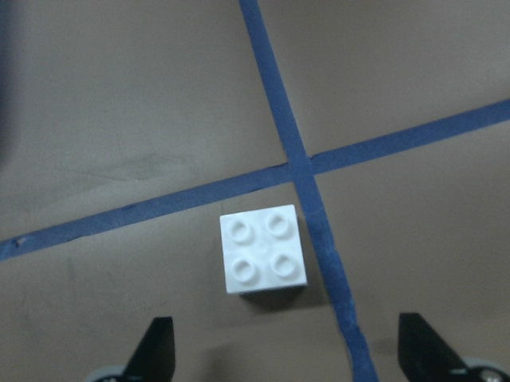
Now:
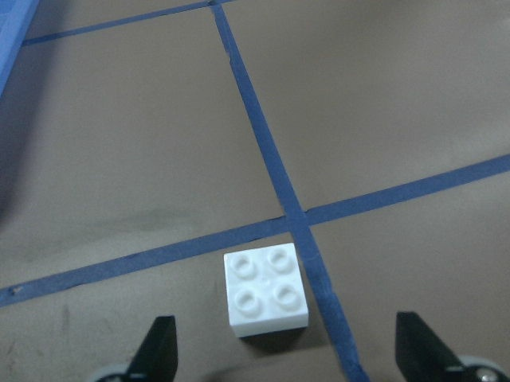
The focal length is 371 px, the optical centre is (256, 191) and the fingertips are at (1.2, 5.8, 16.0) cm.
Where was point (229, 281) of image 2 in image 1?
[225, 245]
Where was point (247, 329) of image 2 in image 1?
[245, 293]
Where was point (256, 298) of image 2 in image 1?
[253, 265]
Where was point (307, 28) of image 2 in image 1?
out of view
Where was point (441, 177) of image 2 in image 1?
[470, 115]
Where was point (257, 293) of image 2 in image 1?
[254, 260]
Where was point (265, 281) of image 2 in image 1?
[263, 247]
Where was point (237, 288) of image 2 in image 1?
[233, 254]
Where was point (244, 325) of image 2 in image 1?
[241, 292]
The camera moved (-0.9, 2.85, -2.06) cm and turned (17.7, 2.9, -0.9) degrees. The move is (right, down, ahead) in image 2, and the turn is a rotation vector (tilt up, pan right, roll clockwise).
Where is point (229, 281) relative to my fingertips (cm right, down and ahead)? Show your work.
Same point in image 1: (225, 245)
Lens distortion: small
Without the rotation = (225, 245) rotated by (-17.7, -2.9, 0.9) degrees = (200, 372)
Shift in y = 372 - 281 = 91 px
Pixels from centre = 372 - 191 = 181 px
Depth = (focal length * move down - pixels from centre * move ahead) / shift = (371 * 2.85 - 181 * (-2.06)) / 91 = (1057.35 - (-372.86)) / 91 = 1430.21 / 91 = 15.7 cm
Right of the camera = (x - centre x) * depth / focal length = (229 - 256) * 15.7 / 371 = -1.1 cm
Down from the camera = (y - centre y) * depth / focal length = (281 - 191) * 15.7 / 371 = 3.8 cm
From the fingertips = (right, down, depth) - fingertips = (-1.1, 3.8, 15.7) - (1.2, 5.8, 16.0) = (-2.3, -2.0, -0.3) cm
Between the fingers? no
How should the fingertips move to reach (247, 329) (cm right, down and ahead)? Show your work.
Same point in image 1: (245, 293)
Lens distortion: small
Without the rotation = (245, 293) rotated by (-17.7, -2.9, 0.9) degrees = (220, 433)
Shift in y = 433 - 329 = 104 px
Pixels from centre = 433 - 191 = 242 px
Depth = (focal length * move down - pixels from centre * move ahead) / shift = (371 * 2.85 - 242 * (-2.06)) / 104 = (1057.35 - (-498.52)) / 104 = 1555.87 / 104 = 15.0 cm
Right of the camera = (x - centre x) * depth / focal length = (247 - 256) * 15.0 / 371 = -0.4 cm
Down from the camera = (y - centre y) * depth / focal length = (329 - 191) * 15.0 / 371 = 5.6 cm
From the fingertips = (right, down, depth) - fingertips = (-0.4, 5.6, 15.0) - (1.2, 5.8, 16.0) = (-1.6, -0.2, -1.0) cm
Between the fingers? yes
